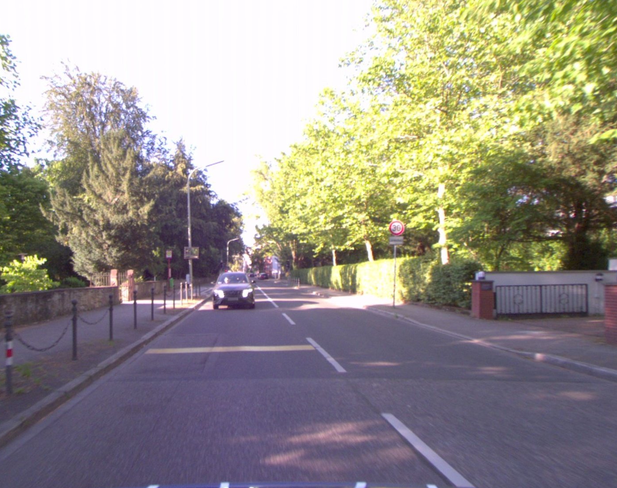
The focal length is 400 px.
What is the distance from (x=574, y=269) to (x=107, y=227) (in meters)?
21.6

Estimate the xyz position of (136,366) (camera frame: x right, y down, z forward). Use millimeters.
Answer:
(-3272, 2301, 6936)

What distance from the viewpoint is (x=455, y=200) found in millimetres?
16170

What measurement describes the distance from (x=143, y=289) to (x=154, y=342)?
529 inches

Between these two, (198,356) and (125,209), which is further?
(125,209)

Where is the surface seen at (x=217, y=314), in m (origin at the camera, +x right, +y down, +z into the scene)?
(-3.87, 2.89, 16.01)

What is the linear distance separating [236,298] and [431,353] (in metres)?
10.4

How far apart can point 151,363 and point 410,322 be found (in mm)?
8801

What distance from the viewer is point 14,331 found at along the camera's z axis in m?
9.09

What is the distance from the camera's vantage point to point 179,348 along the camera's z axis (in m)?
8.66

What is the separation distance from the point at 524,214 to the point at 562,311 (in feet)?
10.5

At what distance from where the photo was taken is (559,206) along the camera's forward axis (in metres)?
15.6

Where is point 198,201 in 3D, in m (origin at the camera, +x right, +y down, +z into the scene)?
(-12.40, -4.64, 42.97)

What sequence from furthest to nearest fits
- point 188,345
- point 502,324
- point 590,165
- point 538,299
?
1. point 590,165
2. point 538,299
3. point 502,324
4. point 188,345

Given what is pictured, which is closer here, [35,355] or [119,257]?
[35,355]

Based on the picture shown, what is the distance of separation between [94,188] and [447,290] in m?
19.4

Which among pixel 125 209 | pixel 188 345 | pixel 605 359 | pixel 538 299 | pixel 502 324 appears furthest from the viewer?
pixel 125 209

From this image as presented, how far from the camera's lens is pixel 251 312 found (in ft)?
52.6

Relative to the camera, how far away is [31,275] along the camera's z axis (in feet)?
44.9

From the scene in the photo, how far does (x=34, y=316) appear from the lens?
33.3ft

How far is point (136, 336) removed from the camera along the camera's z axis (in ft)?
31.2

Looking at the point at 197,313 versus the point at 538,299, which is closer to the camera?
the point at 538,299

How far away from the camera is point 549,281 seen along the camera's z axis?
14.3 meters
